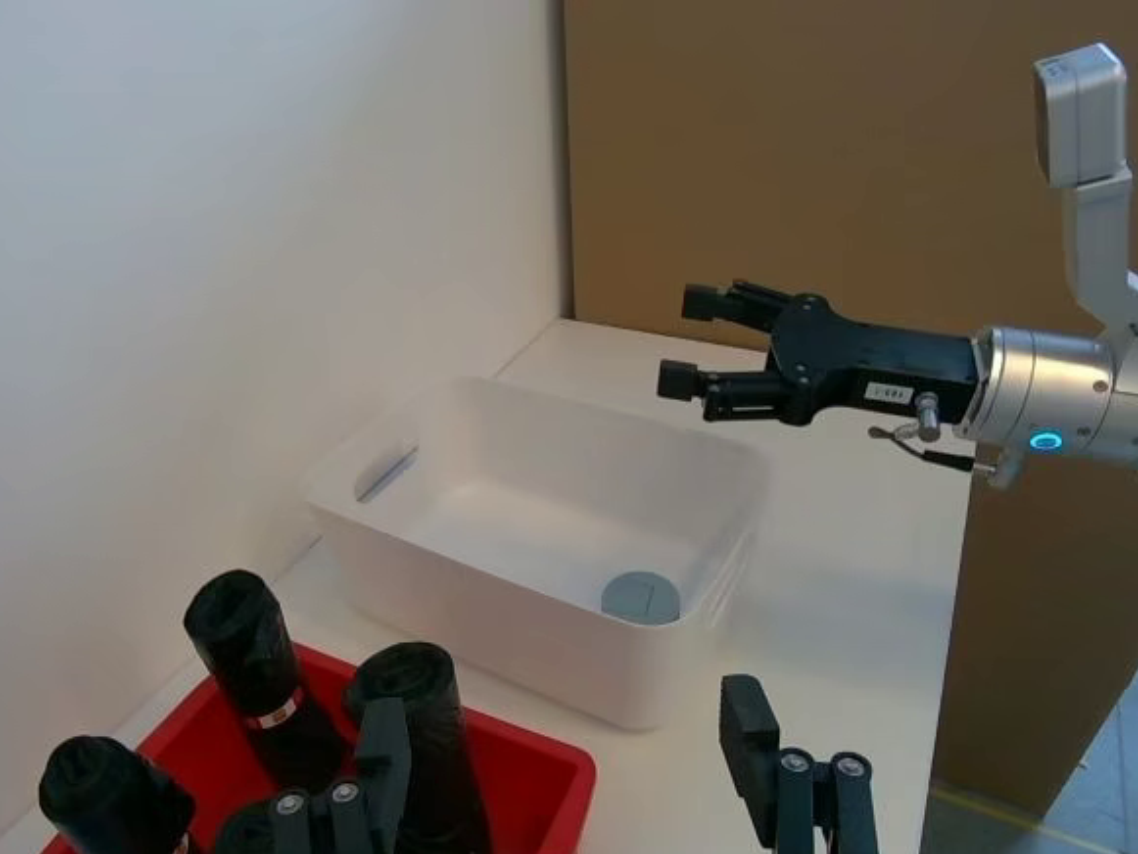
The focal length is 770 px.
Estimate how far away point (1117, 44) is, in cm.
62.1
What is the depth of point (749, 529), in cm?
49.4
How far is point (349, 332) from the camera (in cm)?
65.7
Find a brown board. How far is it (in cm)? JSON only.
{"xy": [835, 151], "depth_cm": 76.2}
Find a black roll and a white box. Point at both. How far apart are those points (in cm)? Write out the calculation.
Black roll: pixel (126, 817), depth: about 32.3 cm
White box: pixel (482, 514), depth: about 68.4 cm
Offset in the image plane: about 16.4 cm
Depth offset = 68.4 - 32.3 = 36.1 cm
Distance = sqrt(offset in the image plane^2 + depth offset^2) = sqrt(16.4^2 + 36.1^2) = 39.7 cm
